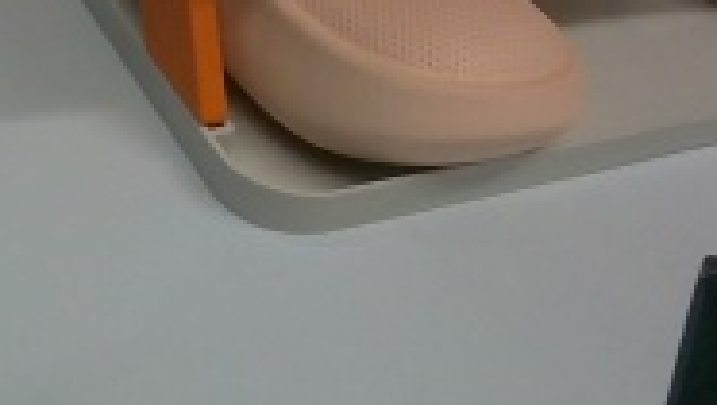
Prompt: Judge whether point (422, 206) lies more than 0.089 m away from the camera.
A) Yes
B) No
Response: A) Yes

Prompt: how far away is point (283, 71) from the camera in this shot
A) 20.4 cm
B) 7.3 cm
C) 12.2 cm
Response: A) 20.4 cm

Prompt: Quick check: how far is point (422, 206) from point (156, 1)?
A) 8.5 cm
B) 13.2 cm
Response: A) 8.5 cm

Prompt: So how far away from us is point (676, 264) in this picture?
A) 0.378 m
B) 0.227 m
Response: B) 0.227 m

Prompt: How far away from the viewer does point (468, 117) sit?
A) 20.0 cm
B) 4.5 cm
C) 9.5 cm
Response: A) 20.0 cm

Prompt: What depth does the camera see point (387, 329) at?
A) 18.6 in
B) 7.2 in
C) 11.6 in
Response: B) 7.2 in

